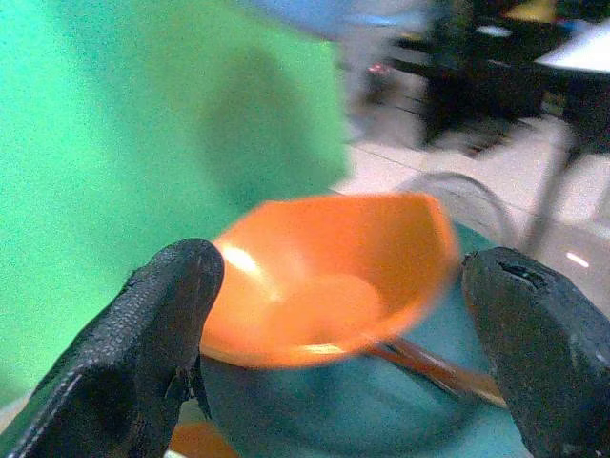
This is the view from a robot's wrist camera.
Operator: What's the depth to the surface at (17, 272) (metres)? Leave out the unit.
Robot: 0.272
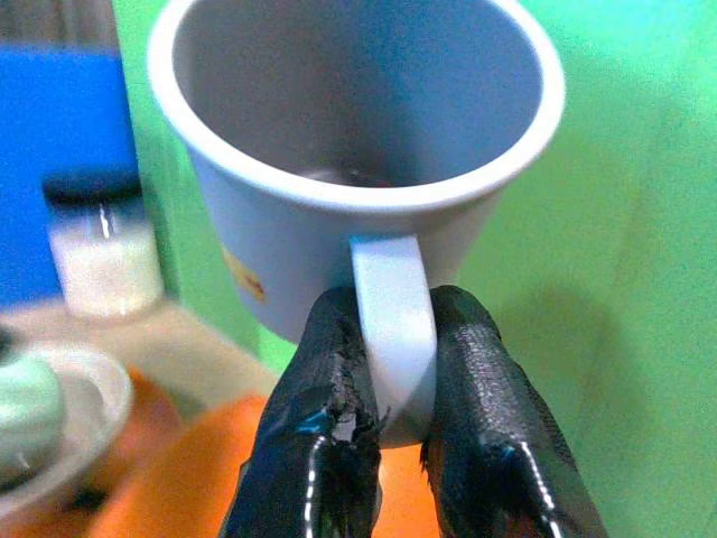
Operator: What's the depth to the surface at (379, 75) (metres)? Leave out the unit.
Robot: 0.124
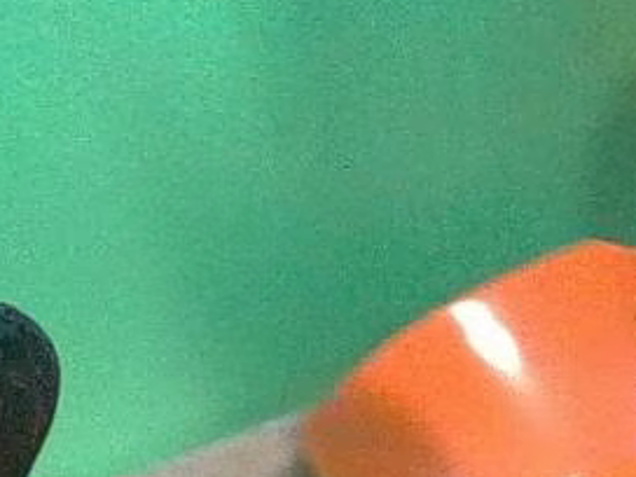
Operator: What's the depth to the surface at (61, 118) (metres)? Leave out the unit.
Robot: 0.292
